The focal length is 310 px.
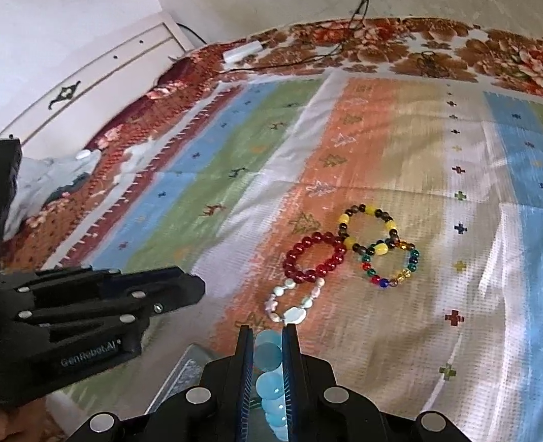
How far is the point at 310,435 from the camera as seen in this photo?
2.31 inches

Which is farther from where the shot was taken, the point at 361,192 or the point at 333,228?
the point at 361,192

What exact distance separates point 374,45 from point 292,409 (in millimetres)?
968

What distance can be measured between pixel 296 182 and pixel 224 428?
0.409 meters

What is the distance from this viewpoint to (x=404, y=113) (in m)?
0.522

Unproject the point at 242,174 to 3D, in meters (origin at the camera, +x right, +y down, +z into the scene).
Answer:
(-0.046, -0.075, 0.495)

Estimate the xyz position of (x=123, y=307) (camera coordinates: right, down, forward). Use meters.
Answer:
(-0.071, 0.040, 0.134)

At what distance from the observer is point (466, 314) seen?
24.7 cm

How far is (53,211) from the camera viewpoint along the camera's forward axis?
60.4 centimetres

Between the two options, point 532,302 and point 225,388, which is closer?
point 225,388

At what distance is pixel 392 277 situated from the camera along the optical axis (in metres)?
0.301

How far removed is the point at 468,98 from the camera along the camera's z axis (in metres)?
0.522

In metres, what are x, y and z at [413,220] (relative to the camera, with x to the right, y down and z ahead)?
(0.167, -0.004, 0.344)

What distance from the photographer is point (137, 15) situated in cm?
101.4

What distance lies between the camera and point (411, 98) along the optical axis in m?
0.558

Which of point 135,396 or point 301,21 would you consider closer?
point 135,396

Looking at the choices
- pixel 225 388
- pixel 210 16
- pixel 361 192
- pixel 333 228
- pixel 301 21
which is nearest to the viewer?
pixel 225 388

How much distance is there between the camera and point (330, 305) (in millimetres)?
296

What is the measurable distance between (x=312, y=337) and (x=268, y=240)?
0.469ft

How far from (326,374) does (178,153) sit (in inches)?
24.08

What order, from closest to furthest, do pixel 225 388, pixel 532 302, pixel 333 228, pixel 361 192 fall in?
pixel 225 388 → pixel 532 302 → pixel 333 228 → pixel 361 192

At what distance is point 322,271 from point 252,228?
12.2 cm

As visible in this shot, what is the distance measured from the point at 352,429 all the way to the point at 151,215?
1.605 ft
